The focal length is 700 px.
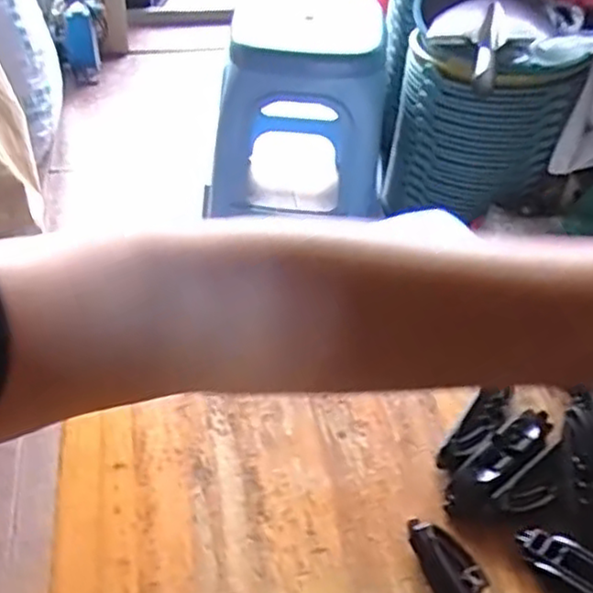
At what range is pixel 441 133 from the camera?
137.6cm

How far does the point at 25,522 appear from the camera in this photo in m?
1.096

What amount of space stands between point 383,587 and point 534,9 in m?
1.229

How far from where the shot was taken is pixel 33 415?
25.7cm

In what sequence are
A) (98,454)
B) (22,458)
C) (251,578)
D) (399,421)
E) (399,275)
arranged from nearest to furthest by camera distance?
(399,275) → (251,578) → (98,454) → (399,421) → (22,458)

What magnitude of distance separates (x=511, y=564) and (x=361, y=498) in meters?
0.074

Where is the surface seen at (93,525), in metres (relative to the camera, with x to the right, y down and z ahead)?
(-0.102, 0.114, 0.342)

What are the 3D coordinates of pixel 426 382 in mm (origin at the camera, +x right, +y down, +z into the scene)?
(46, 32, 270)

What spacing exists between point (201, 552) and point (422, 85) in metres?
1.115

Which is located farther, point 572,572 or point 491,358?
point 572,572

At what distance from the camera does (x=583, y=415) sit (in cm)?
38.5

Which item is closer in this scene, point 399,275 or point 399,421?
point 399,275

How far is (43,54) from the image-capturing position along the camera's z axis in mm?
1823

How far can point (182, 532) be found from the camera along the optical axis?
1.134ft

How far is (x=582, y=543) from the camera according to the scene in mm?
351

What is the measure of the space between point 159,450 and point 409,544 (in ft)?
0.443

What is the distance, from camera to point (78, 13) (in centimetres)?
224.8

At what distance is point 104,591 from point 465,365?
197 millimetres

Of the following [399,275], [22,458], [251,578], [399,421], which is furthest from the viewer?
[22,458]

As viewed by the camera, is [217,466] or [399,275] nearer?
[399,275]

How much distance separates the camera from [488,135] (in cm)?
134.8

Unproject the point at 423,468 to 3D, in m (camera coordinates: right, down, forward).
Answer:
(0.065, 0.091, 0.387)

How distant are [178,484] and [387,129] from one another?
1.218 metres
